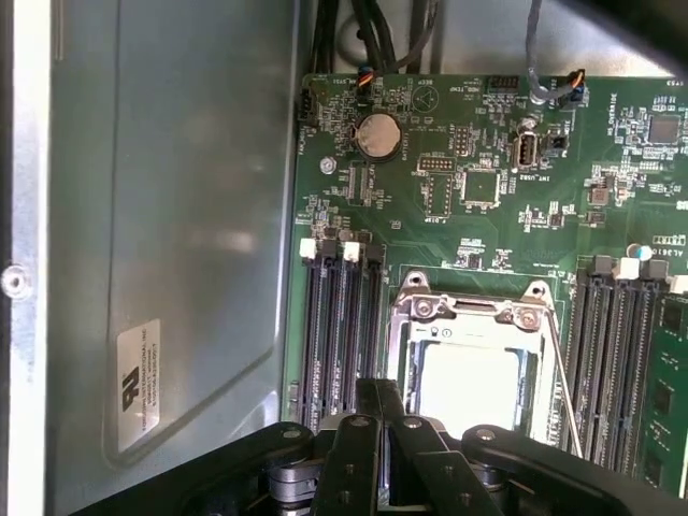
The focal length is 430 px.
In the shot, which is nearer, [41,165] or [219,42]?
[41,165]

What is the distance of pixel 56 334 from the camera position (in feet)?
0.263

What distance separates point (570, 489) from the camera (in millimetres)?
88

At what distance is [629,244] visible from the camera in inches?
7.27

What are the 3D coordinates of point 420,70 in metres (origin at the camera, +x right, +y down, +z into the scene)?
(0.038, -0.096, 0.209)

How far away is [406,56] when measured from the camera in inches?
8.23

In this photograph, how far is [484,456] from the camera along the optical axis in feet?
0.338

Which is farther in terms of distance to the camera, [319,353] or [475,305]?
[319,353]

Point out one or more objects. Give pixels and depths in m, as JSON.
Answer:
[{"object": "cpu", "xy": [473, 376], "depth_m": 0.196}]

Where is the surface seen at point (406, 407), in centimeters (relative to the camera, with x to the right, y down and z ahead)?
(3.0, 6.9, 20.3)

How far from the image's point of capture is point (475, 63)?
204 millimetres

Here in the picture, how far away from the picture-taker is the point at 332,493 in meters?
0.081

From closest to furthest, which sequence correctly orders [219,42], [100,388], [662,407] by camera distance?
[100,388] < [219,42] < [662,407]

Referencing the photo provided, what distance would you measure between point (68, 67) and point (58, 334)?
0.050m

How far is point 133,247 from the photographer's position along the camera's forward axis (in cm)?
10.1

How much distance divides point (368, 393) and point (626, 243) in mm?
134

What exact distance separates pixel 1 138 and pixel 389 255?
159 mm

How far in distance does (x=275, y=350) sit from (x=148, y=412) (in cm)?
9.8
